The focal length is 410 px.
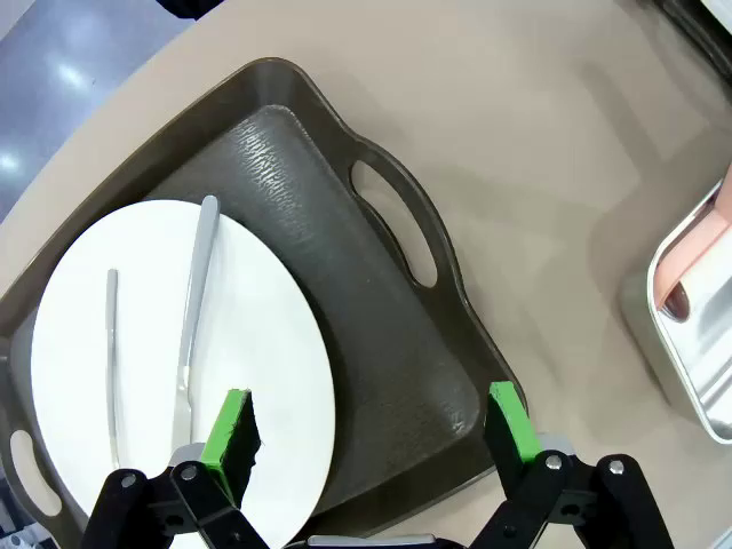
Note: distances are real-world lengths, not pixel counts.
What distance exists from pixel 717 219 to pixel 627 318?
0.272 feet

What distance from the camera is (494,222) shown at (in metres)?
0.238

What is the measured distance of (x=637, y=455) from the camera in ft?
0.684

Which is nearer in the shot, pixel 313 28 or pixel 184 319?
pixel 184 319

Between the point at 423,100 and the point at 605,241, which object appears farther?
the point at 423,100

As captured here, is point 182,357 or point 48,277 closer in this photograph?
point 182,357

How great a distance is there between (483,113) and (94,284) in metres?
0.296

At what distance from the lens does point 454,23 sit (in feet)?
0.838

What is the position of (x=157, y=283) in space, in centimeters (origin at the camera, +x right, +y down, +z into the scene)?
(-13.7, 0.1, 25.2)

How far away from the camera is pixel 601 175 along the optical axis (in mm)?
231

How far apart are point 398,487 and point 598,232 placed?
7.68 inches

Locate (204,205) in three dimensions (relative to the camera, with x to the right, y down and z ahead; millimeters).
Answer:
(-96, -45, 235)

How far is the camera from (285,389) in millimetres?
226

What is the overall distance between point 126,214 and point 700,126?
42.0cm

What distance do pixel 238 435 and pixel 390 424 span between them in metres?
0.130

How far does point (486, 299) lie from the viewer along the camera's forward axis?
23.4cm

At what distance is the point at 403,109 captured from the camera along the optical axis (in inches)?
9.99

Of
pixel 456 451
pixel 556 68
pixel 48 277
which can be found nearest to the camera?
pixel 456 451

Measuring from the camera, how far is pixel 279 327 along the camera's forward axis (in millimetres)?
228

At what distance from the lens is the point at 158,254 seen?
0.251m

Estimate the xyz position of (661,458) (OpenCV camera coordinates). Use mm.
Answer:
(195, 116, 205)

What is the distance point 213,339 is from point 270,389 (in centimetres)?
4.7

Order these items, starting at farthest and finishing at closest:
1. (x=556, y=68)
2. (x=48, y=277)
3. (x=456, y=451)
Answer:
(x=48, y=277) > (x=556, y=68) > (x=456, y=451)
